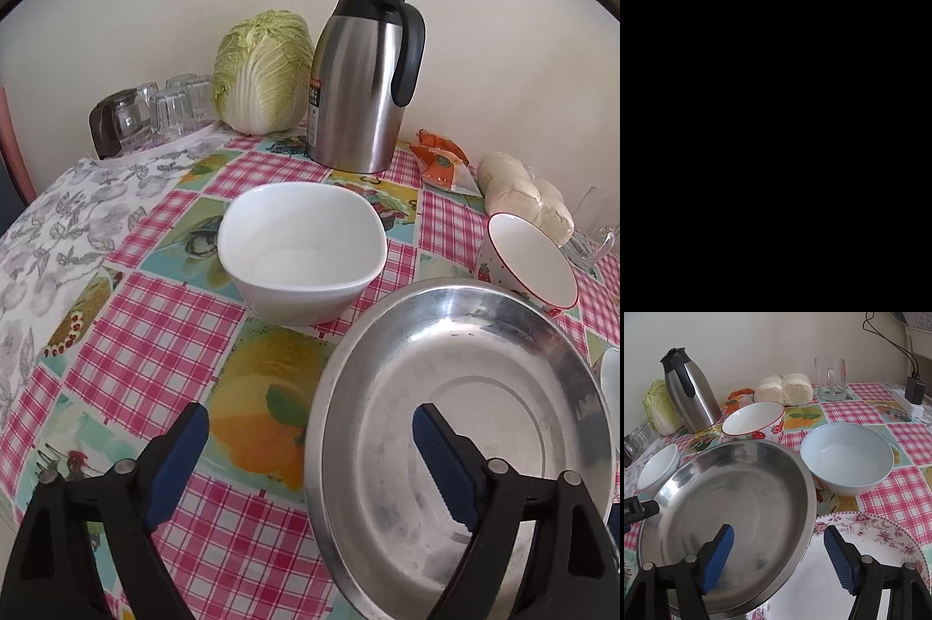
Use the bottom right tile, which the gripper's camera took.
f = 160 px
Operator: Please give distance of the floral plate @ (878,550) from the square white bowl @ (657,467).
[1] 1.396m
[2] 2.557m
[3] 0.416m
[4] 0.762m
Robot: 3
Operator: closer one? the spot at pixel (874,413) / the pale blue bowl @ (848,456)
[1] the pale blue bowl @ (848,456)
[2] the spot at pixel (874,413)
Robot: 1
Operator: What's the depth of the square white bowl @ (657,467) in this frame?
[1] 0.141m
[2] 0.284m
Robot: 2
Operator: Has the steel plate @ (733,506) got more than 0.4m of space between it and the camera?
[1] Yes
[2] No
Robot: 2
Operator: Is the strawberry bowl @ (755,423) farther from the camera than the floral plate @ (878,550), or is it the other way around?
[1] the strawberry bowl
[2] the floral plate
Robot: 1
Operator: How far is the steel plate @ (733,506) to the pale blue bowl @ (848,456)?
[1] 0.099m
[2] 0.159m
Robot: 2
